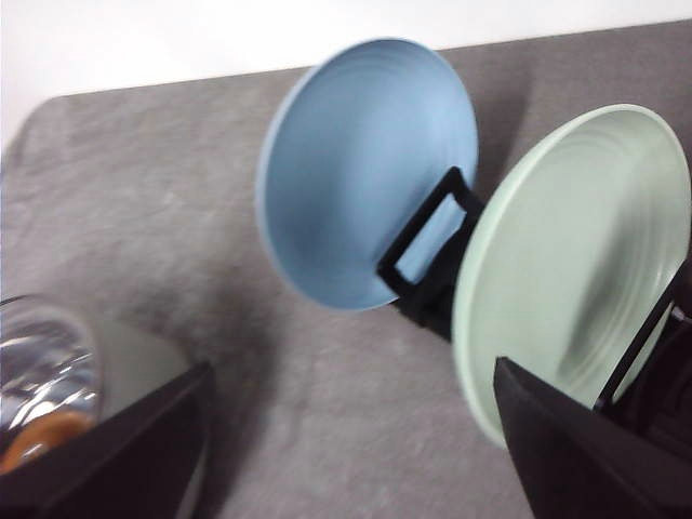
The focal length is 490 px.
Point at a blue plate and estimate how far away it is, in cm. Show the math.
Pixel: (375, 123)
Opposite edges: (287, 278), (436, 53)
Apparent size = sqrt((436 - 287)^2 + (278 - 53)^2) = 270 px
True size: about 19.1 cm
Depth = focal length * true size / apparent size = 490 * 19.1 / 270 = 34.7 cm
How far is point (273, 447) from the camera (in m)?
0.42
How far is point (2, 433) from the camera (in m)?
0.46
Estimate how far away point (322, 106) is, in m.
0.33
